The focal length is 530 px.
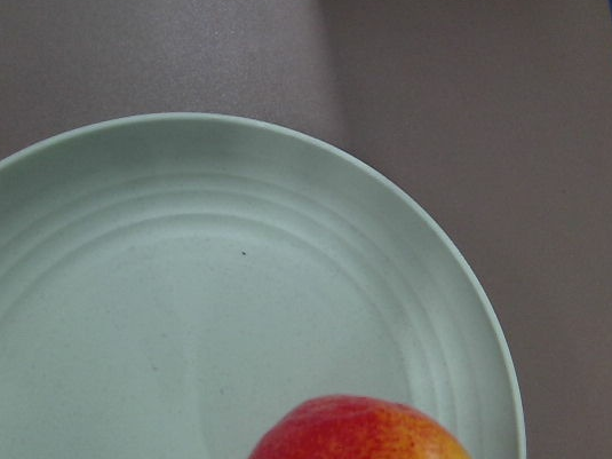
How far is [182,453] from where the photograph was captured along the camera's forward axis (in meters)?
0.19

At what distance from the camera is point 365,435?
0.15 meters

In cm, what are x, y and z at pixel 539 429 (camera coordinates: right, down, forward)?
(9.7, 8.3, 21.7)

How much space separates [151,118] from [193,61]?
0.05m

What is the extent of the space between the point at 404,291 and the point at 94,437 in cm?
12.3

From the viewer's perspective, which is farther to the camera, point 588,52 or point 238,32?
point 588,52

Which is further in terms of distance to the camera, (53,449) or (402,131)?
(402,131)

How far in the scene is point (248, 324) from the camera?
0.20 metres

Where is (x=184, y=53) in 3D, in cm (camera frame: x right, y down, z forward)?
(-5.0, -7.2, 21.7)

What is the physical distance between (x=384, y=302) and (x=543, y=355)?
7.7 cm

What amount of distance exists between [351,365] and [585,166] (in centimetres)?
14.1

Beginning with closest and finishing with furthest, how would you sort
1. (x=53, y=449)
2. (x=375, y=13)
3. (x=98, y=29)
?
(x=53, y=449) → (x=98, y=29) → (x=375, y=13)

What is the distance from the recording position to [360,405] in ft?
0.55

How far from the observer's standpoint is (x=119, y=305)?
19.3 cm

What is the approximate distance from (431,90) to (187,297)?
0.14m

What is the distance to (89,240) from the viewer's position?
192 millimetres

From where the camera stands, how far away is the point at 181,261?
0.20 metres

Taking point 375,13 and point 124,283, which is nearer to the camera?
point 124,283

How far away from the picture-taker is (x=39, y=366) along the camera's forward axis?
0.608ft

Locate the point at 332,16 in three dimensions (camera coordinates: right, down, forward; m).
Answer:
(0.011, -0.093, 0.230)

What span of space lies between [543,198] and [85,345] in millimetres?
197

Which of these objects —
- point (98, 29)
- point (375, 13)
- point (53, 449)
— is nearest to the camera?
point (53, 449)

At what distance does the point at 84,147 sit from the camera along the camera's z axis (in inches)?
7.15
